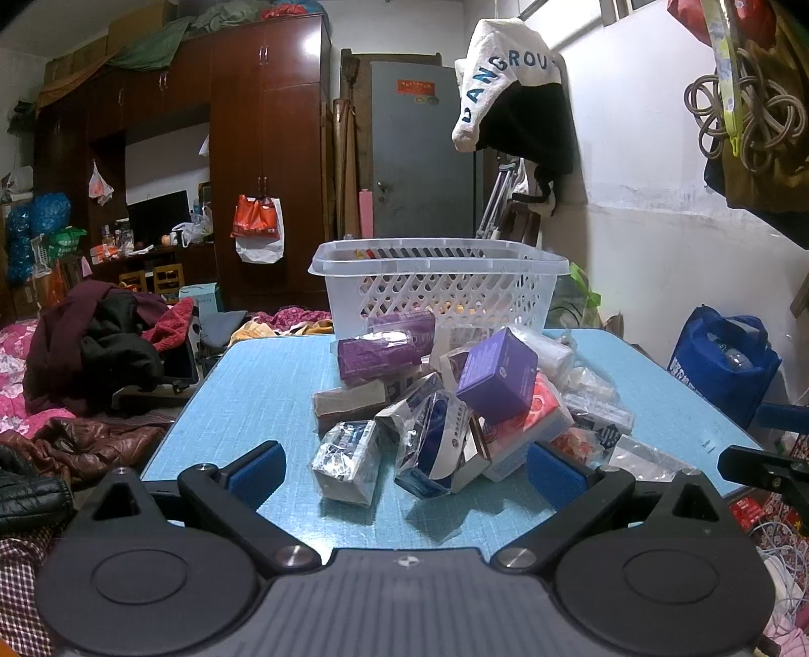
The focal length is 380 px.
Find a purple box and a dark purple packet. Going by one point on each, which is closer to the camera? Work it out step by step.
Purple box: at (495, 386), depth ~ 24.4 cm
Dark purple packet: at (374, 354), depth ~ 29.8 cm
Comparison: 24.4 < 29.8
Closer: purple box
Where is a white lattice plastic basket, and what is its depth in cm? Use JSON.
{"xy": [470, 281], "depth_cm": 37.5}
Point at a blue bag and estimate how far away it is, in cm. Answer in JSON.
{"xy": [701, 363], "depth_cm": 58.4}
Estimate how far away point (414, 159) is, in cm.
246.6
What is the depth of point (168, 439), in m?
0.295
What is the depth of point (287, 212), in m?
2.249
